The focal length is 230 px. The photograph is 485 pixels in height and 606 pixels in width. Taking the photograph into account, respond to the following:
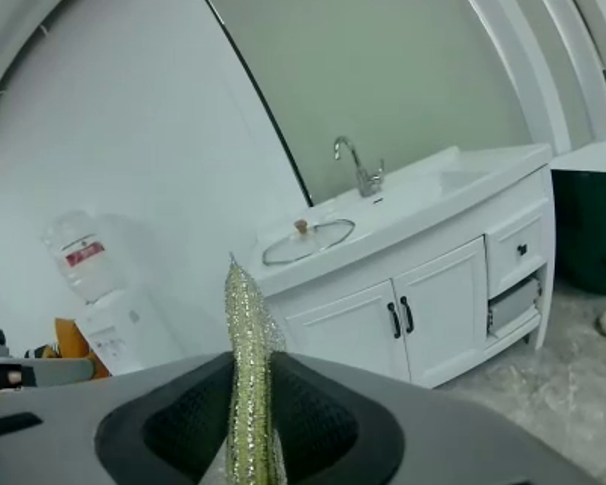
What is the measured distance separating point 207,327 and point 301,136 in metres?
1.126

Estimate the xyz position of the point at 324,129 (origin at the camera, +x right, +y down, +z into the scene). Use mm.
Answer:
(117, -549, 1059)

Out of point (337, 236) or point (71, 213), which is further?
point (71, 213)

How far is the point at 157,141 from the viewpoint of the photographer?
2.885ft

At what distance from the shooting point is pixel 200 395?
67mm

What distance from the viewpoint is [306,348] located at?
0.609 m

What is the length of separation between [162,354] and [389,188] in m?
1.391

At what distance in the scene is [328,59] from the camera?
97.2cm

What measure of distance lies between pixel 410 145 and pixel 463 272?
77.6 centimetres

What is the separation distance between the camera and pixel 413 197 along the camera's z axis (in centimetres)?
83.7

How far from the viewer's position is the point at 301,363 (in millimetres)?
93

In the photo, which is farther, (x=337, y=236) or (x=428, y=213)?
(x=337, y=236)

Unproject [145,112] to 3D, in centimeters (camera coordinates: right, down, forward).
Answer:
(-72.7, -64.0, 83.7)

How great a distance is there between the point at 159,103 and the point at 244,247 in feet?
2.660

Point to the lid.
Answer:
(310, 239)

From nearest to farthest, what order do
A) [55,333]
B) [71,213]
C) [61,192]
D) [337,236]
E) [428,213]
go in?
[428,213]
[337,236]
[71,213]
[61,192]
[55,333]

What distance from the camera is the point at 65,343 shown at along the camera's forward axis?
3.306 feet

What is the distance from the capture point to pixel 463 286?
23.23 inches
